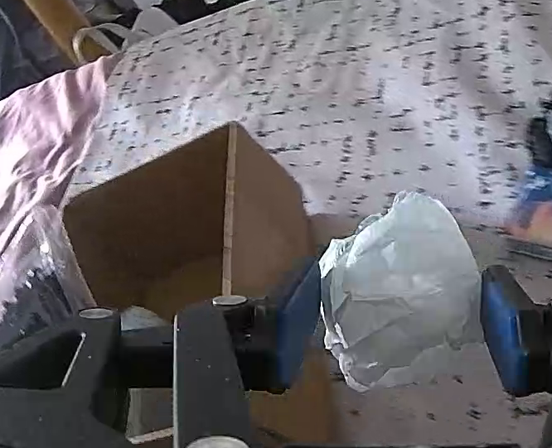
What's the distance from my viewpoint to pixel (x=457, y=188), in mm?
roughly 382 millimeters
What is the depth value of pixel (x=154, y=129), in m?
roughly 0.634 meters
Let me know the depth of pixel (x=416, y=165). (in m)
roughly 0.414 meters
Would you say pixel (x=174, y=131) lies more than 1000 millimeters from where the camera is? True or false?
false
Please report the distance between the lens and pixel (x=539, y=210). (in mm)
roughly 309 millimeters
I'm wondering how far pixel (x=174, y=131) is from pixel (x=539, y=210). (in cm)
roughly 39.8 centimeters
